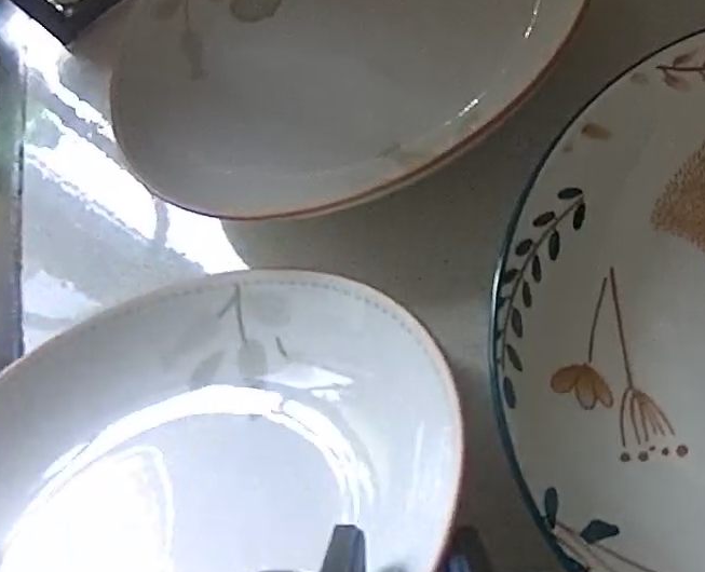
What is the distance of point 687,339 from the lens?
198 millimetres

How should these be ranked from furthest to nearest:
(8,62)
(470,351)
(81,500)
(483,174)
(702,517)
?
(8,62) → (483,174) → (470,351) → (81,500) → (702,517)

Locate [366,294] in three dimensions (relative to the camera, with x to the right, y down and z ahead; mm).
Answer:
(3, 2, 179)

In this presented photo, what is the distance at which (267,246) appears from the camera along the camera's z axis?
280 mm

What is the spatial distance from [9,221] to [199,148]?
0.411 feet

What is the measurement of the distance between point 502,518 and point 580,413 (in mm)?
36

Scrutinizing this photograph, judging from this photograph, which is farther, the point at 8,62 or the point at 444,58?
the point at 8,62

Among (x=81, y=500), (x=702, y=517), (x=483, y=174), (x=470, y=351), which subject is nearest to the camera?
(x=702, y=517)

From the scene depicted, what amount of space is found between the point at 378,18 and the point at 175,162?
0.095 m

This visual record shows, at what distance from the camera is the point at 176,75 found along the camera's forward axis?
0.310 m

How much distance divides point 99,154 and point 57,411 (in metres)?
0.161

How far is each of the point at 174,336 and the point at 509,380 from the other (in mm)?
88

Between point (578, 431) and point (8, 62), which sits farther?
point (8, 62)

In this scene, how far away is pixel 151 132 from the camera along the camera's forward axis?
0.945 feet

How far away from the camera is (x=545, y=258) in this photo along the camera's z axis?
0.209 m

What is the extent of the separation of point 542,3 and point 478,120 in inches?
1.93

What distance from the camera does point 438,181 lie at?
10.19 inches

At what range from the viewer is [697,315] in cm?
20.0

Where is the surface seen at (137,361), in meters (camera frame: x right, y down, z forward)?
(-0.059, 0.020, 0.212)

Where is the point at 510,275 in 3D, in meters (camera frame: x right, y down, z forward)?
(0.040, -0.003, 0.203)

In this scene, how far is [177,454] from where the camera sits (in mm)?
199

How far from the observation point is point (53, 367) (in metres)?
0.215

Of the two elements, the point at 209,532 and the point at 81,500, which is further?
the point at 81,500
